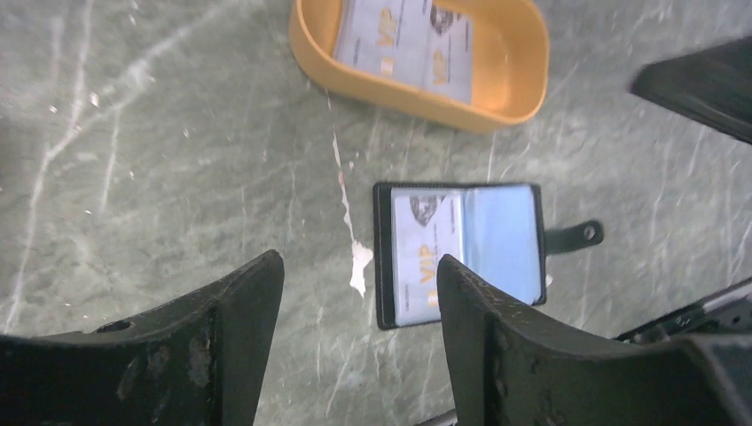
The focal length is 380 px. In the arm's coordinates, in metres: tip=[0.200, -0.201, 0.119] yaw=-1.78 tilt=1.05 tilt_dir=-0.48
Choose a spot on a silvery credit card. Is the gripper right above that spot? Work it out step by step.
Silvery credit card: at (426, 209)
Where the gripper would land: (294, 256)
Gap right in the picture ≈ 0.094 m
Gap up in the picture ≈ 0.035 m
Picture right, in the arm's axes = (cos(yaw), sin(yaw)) = (cos(-1.78), sin(-1.78)) = (-0.208, -0.978)
Picture up, in the arm's axes = (-sin(yaw), cos(yaw)) = (0.978, -0.208)
Move = gap right × picture right + gap up × picture up = 0.094 × (-0.208, -0.978) + 0.035 × (0.978, -0.208) = (0.015, -0.099) m
Goal = tip + move = (0.200, -0.201) + (0.015, -0.099) = (0.215, -0.300) m
Distance to move = √(0.015² + (-0.099)²) = 0.100 m
Lined up (within 0.02 m)? 0.100 ≥ 0.02, so no
